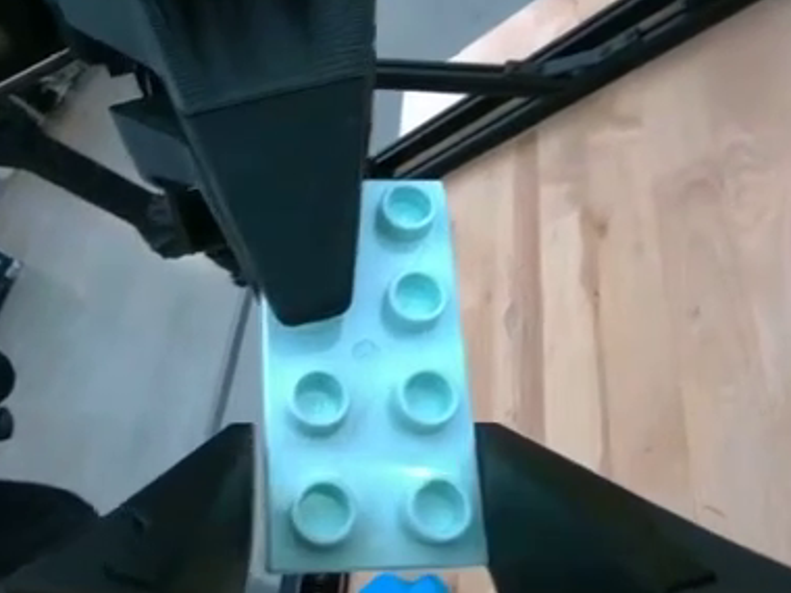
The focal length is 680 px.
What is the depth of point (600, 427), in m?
0.45
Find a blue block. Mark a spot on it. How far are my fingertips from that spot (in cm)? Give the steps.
Where the fingertips would meet: pixel (361, 451), depth ≈ 10.9 cm
Blue block: pixel (373, 508), depth ≈ 9.9 cm
Ahead = object depth - fingertip depth = 9.9 - 10.9 = -1.0 cm
Right of the fingertips ≈ 0.1 cm
Down from the fingertips ≈ 0.7 cm
Distance = sqrt(ahead^2 + right^2 + down^2) = sqrt((-1.0)^2 + 0.1^2 + 0.7^2) = 1.2 cm
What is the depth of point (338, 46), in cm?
10.9
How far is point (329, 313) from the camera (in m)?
0.10
